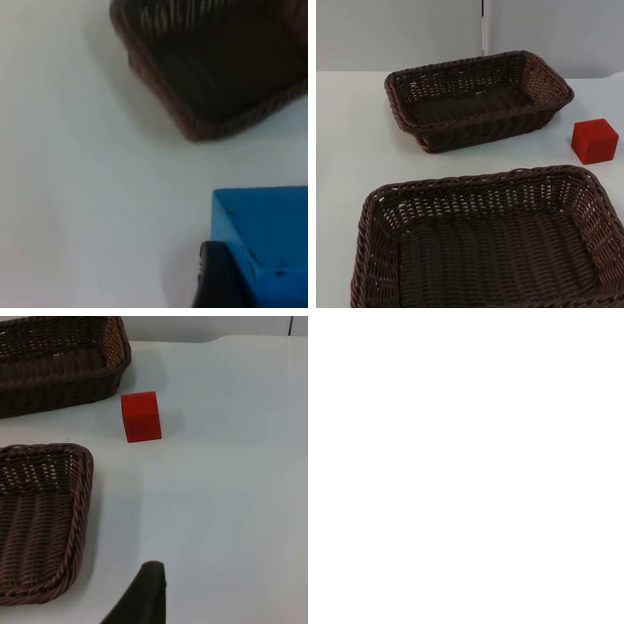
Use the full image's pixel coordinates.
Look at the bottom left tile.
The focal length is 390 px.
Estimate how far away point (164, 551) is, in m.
0.441
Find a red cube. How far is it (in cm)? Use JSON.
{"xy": [140, 416], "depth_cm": 52.4}
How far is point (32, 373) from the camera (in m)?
0.654
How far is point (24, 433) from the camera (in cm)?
58.0
